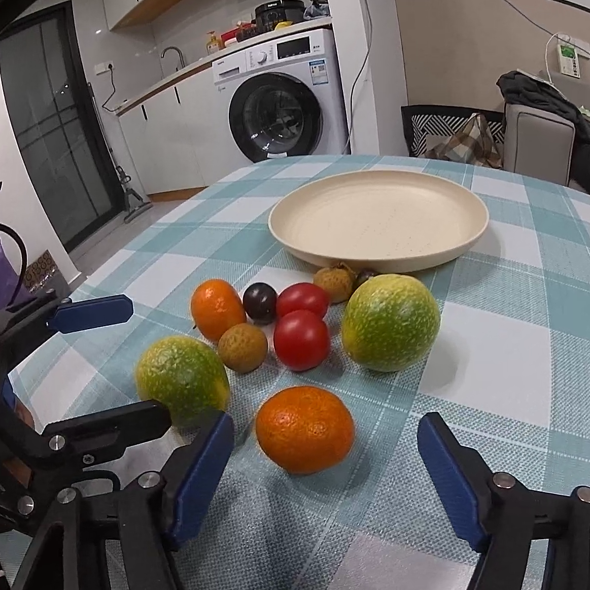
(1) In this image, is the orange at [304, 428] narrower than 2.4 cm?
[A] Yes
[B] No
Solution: B
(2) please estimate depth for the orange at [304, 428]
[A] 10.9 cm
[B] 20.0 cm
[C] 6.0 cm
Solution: A
